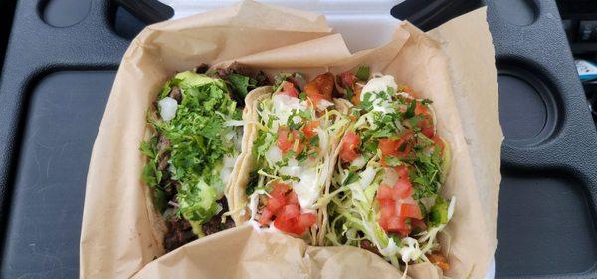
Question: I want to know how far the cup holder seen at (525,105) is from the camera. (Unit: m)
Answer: About 0.678 meters from the camera.

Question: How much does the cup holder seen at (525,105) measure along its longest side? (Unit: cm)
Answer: About 7.3 centimeters.

